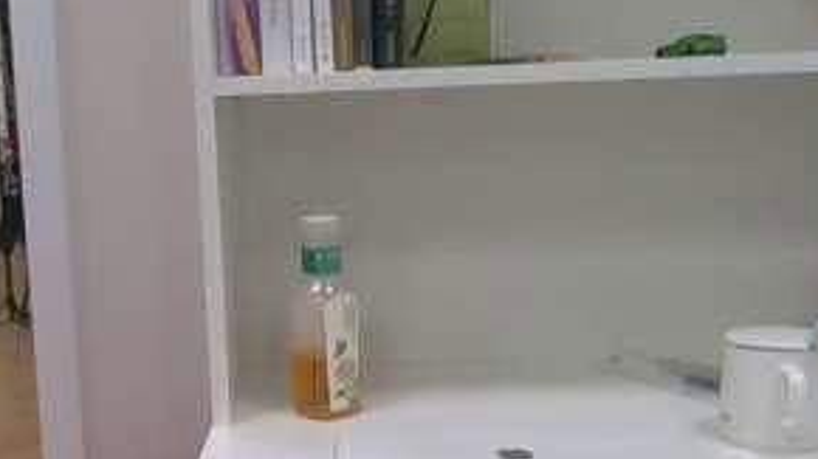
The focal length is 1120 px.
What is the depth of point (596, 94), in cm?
127.7
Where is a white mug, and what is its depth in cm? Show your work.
Position in the image: (771, 390)
Edges: (772, 325), (780, 452)
Span in the image = sqrt((780 - 772)**2 + (452 - 325)**2) = 127 px
Real span ~ 11.0 cm
Distance = focal length * real span / span in the image = 1120 * 11.0 / 127 = 97.0 cm
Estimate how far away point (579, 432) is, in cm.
104.3
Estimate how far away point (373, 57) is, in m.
1.10
